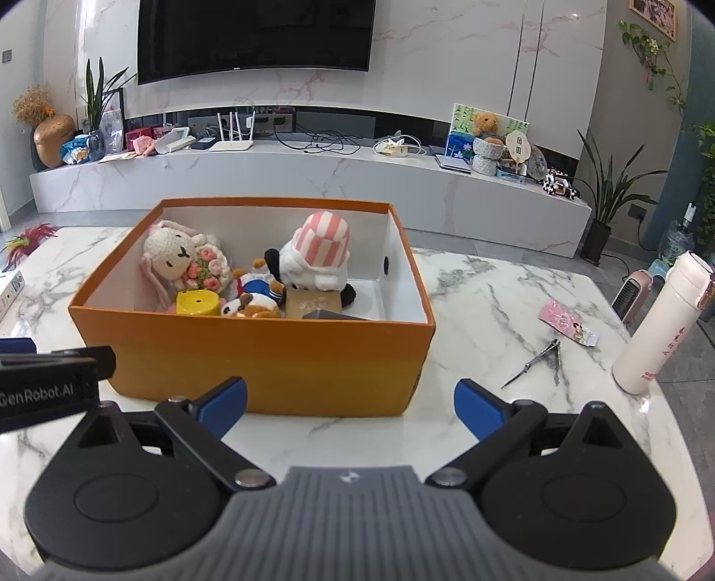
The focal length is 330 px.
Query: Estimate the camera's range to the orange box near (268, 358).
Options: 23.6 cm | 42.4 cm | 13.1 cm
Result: 23.6 cm
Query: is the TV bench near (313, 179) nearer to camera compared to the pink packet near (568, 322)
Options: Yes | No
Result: No
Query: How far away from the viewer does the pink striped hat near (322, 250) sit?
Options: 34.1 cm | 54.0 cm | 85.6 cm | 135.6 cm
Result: 34.1 cm
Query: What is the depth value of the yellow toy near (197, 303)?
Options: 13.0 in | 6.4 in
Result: 13.0 in
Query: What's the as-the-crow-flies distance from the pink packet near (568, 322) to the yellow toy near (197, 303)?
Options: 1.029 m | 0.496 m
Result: 0.496 m
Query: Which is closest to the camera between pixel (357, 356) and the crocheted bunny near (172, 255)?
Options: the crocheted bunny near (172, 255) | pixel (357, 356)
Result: pixel (357, 356)
